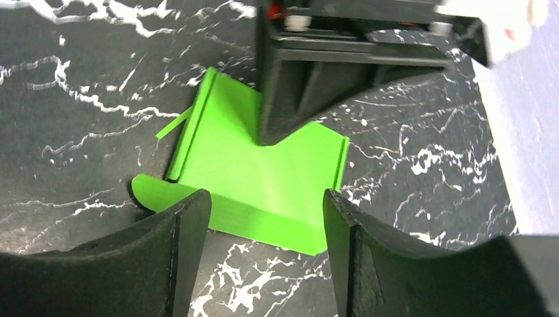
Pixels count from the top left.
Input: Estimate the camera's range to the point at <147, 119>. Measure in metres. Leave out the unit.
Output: 0.20
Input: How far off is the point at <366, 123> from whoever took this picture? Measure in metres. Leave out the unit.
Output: 0.30
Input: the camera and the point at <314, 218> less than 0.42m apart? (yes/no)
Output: Yes
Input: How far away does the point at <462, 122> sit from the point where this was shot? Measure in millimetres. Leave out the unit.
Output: 386
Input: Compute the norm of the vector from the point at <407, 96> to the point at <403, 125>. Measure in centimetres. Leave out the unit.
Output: 4
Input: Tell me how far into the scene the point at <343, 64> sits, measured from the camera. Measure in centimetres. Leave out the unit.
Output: 16
